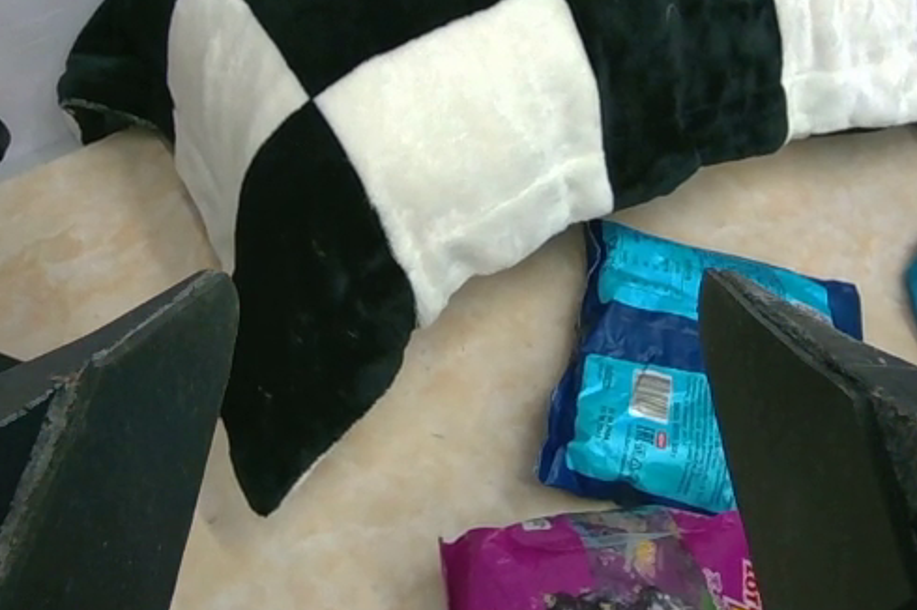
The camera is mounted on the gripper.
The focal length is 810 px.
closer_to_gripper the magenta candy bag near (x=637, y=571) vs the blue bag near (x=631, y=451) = the magenta candy bag
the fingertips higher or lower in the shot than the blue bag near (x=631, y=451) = higher
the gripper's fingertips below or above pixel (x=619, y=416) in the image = above
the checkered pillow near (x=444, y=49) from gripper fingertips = 0.285 m
